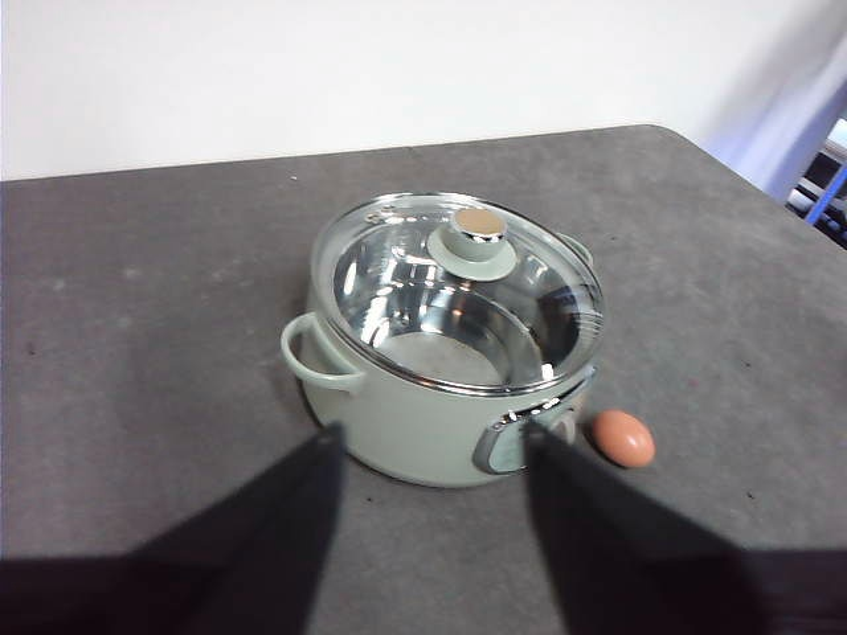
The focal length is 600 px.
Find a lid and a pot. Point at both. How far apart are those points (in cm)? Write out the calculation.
Lid: at (469, 300), depth ≈ 58.4 cm
Pot: at (451, 323), depth ≈ 59.7 cm
Difference across the image ≈ 2.7 cm
Depth difference = 59.7 − 58.4 = 1.3 cm
Distance = √(difference across the image² + depth difference²) = √(2.7² + 1.3²) = 3.0 cm
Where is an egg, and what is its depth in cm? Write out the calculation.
Pixel: (622, 437)
Opposite edges: (624, 412), (624, 466)
Apparent size = 466 − 412 = 54 px
Real size ≈ 4.7 cm
Depth = focal length × real size / apparent size = 600 × 4.7 / 54 = 52.2 cm
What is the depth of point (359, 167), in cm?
84.0
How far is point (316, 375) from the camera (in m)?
0.401
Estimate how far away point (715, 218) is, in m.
0.918
